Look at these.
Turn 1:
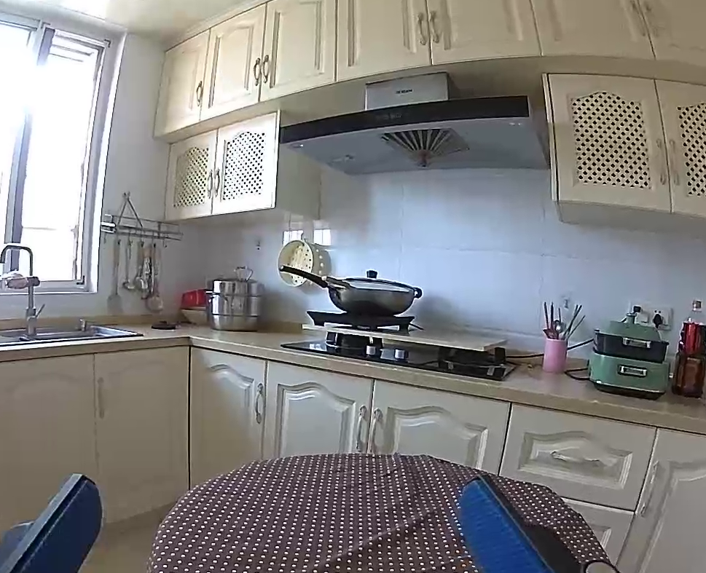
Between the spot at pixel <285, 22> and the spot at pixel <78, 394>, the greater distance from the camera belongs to the spot at pixel <285, 22>.
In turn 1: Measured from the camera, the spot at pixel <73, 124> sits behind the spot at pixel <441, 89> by 0.45 m.
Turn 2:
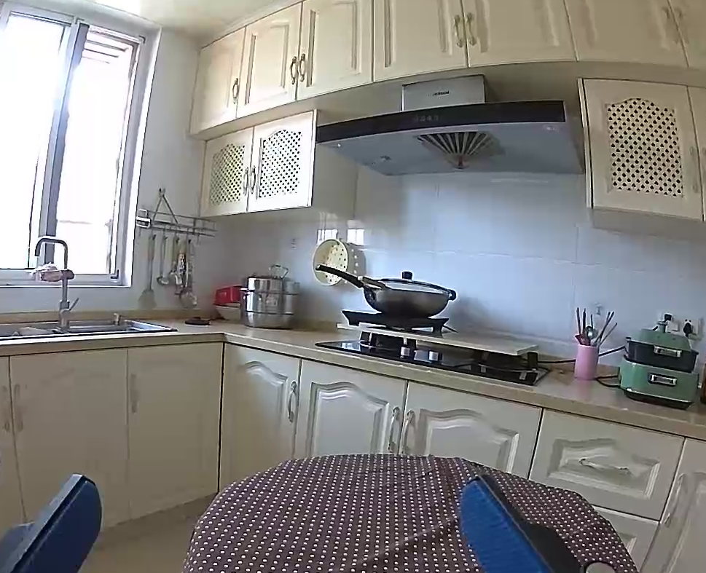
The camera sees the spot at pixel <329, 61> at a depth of 1.68 m.
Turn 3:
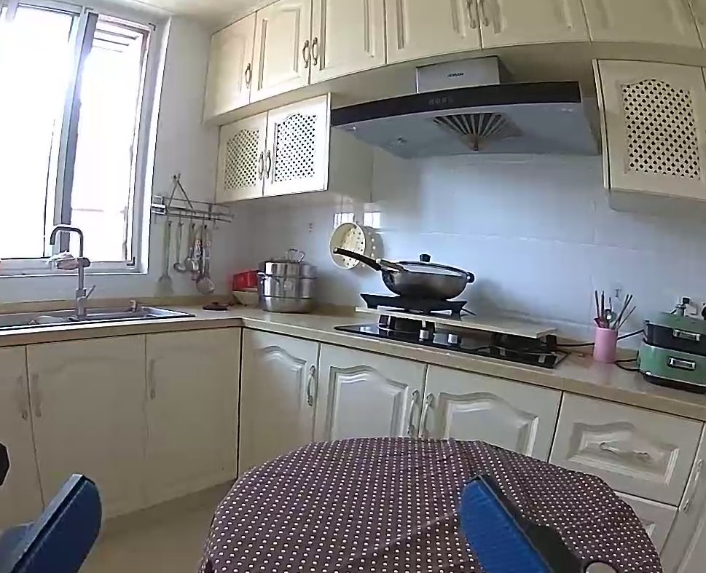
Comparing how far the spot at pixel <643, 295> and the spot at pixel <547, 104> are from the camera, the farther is the spot at pixel <643, 295>.
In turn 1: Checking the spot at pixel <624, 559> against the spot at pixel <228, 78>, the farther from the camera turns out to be the spot at pixel <228, 78>.
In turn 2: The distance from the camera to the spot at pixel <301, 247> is 2.27 m.
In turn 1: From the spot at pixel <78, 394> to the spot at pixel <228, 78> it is 1.49 m.
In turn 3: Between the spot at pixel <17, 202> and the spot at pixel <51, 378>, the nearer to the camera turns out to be the spot at pixel <51, 378>.
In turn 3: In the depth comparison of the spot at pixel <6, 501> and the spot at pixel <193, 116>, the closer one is the spot at pixel <6, 501>.
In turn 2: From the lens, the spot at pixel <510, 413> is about 1.11 m away.
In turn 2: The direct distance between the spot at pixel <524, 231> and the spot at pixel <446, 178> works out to 0.41 m.
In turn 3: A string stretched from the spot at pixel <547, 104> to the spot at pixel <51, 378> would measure 1.68 m.
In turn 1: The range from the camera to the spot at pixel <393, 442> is 1.24 m.
